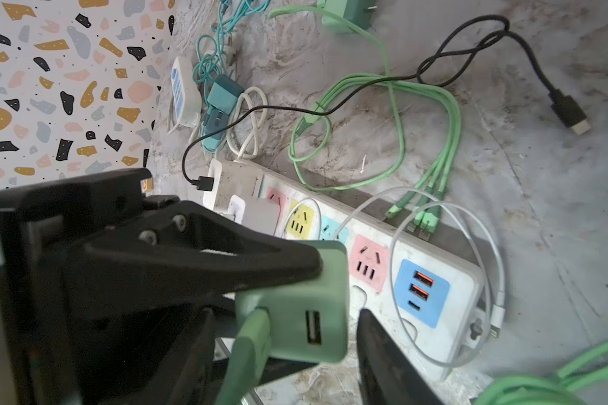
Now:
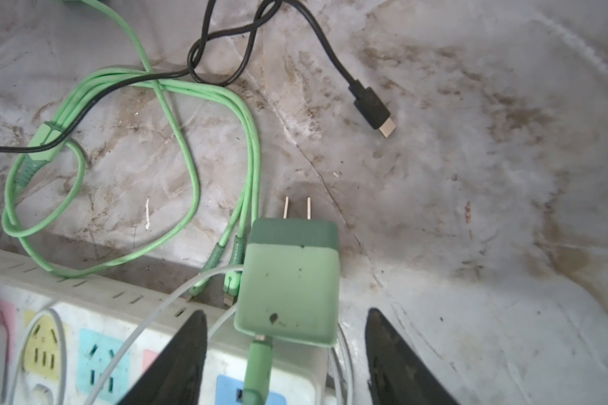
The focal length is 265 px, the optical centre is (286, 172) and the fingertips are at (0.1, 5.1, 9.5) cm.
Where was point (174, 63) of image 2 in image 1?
[403, 70]
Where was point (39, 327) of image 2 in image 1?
[298, 209]
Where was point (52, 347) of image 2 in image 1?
[303, 221]
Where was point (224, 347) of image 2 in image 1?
[410, 244]
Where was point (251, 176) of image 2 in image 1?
[448, 149]
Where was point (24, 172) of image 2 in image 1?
[300, 128]
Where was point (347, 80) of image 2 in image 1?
[548, 88]
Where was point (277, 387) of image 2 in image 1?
[445, 275]
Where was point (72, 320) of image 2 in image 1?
[318, 209]
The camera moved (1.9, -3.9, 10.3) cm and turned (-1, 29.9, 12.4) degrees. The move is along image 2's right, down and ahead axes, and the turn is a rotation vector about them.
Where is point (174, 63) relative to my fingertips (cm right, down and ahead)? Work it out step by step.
Match in image 1: (403, 70)
Lens distortion: small
Without the rotation = (403, 70) rotated by (1, -29.9, -12.4) degrees = (236, 64)
Parallax in x = 236 - 174 = 62 px
Pixels from centre = 236 - 286 = -50 px
Depth = (focal length * move right - pixels from centre * move ahead) / parallax = (265 * 1.9 - (-50) * 10.3) / 62 = (503.5 - (-515)) / 62 = 1018.5 / 62 = 16.4 cm
Right of the camera ≈ -6.9 cm
Down from the camera ≈ -6.4 cm
Offset = (right, down, depth) - fingertips = (-6.9, -6.4, 16.4) - (0.1, 5.1, 9.5) = (-7.0, -11.5, 6.9) cm
Is that point where the fingertips would close? no
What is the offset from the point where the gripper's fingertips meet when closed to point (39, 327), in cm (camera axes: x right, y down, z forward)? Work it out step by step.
Match in image 1: (298, 209)
Lens distortion: small
Without the rotation = (298, 209) rotated by (1, -29.9, -12.4) degrees = (159, 221)
Parallax in x = 159 - 39 = 120 px
Pixels from centre = 159 - 286 = -127 px
Depth = (focal length * move right - pixels from centre * move ahead) / parallax = (265 * 1.9 - (-127) * 10.3) / 120 = (503.5 - (-1308.1)) / 120 = 1811.6 / 120 = 15.1 cm
Right of the camera ≈ -14.1 cm
Down from the camera ≈ 8.3 cm
Offset = (right, down, depth) - fingertips = (-14.1, 8.3, 15.1) - (0.1, 5.1, 9.5) = (-14.2, 3.2, 5.6) cm
Is that point where the fingertips would close? no
